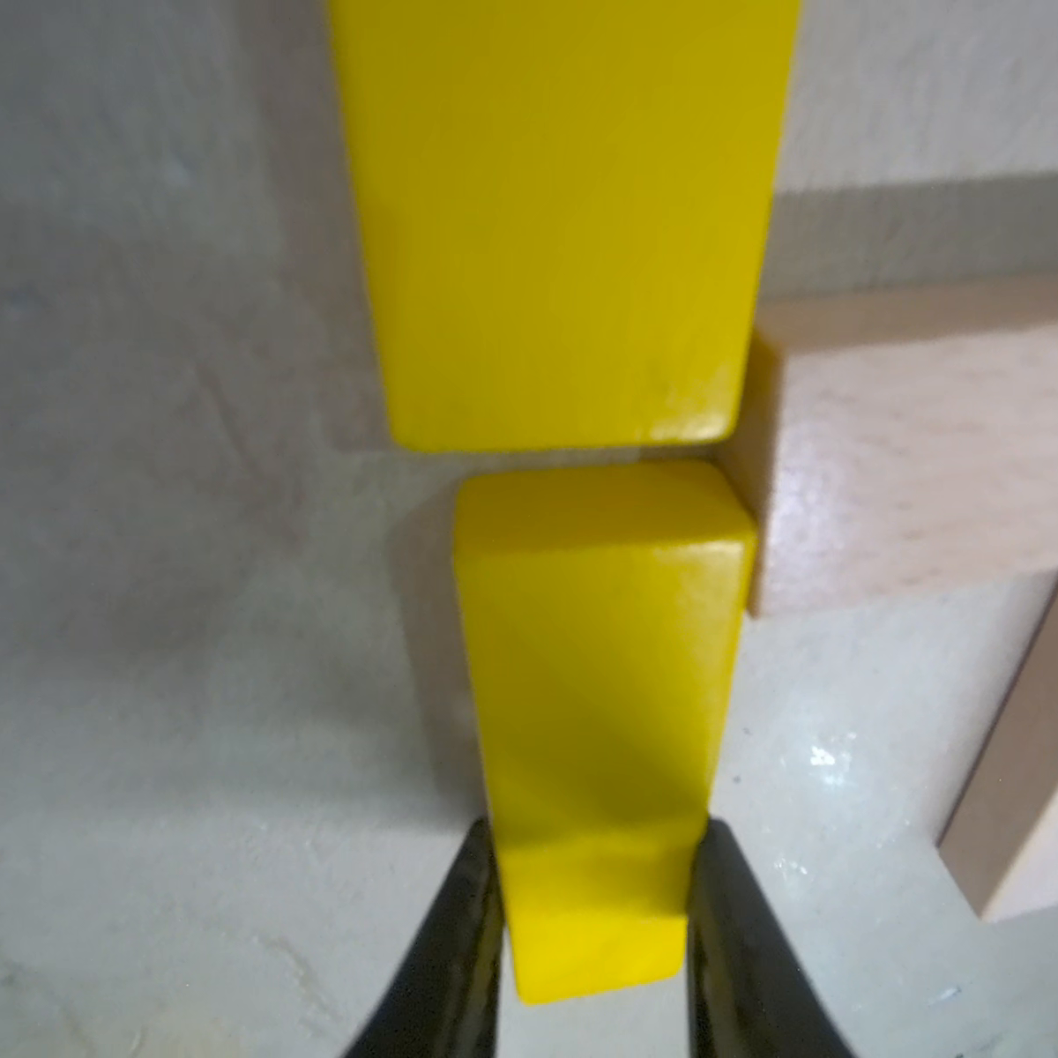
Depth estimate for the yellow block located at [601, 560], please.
61 mm.
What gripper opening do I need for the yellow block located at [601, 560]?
30 mm.
